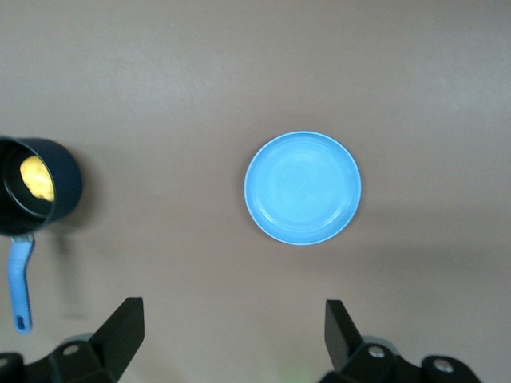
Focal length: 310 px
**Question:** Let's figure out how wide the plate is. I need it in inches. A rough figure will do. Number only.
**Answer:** 8

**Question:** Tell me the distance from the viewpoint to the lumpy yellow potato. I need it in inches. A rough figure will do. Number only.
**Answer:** 22

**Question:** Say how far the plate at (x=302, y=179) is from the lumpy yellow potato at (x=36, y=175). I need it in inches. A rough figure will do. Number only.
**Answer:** 19

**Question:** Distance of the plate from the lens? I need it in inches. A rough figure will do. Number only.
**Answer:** 21

